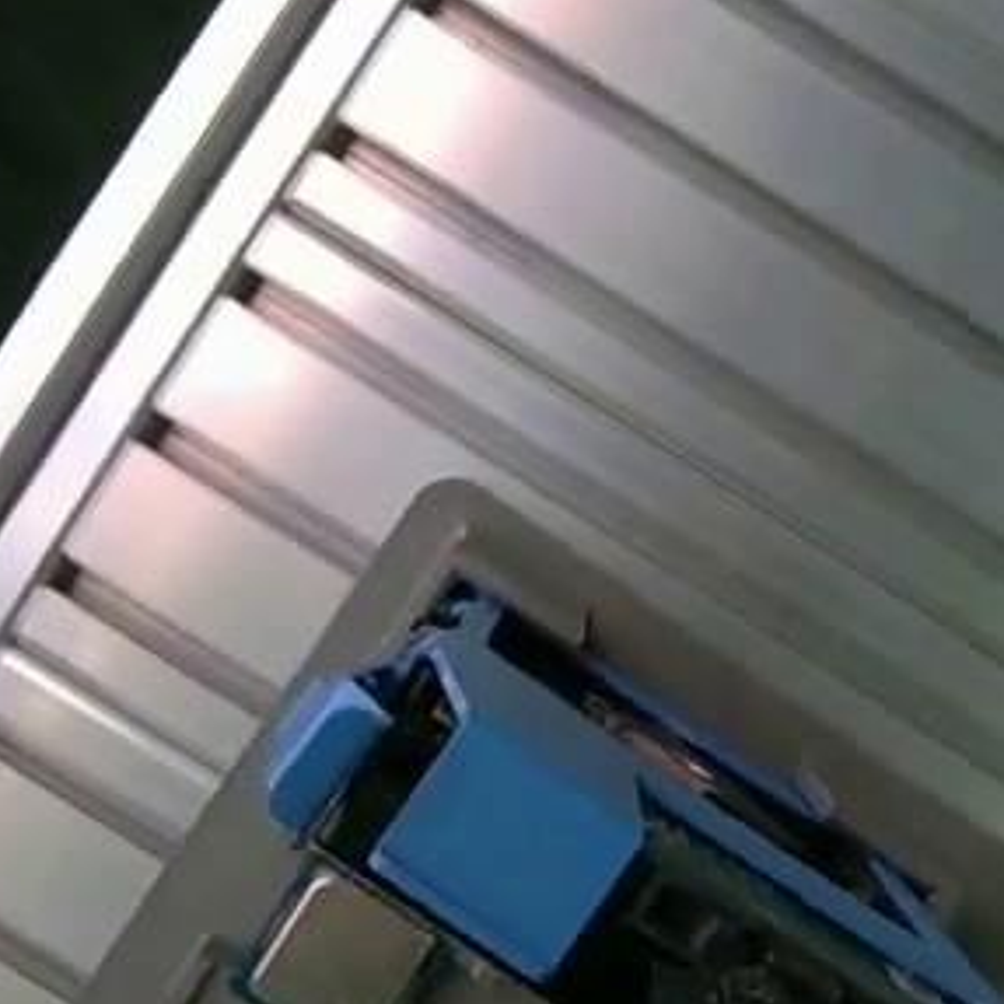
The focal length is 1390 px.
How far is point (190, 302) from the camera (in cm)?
32.0
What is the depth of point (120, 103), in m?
1.126
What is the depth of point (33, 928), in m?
0.318
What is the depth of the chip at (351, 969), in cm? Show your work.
Real size ≈ 3.3 cm
Endpoints: (276, 924), (405, 1002)
Size in the image = √((405 - 276)² + (1002 - 924)²) = 151 px
Distance = focal length × real size / size in the image = 1390 × 3.3 / 151 = 30.4 cm
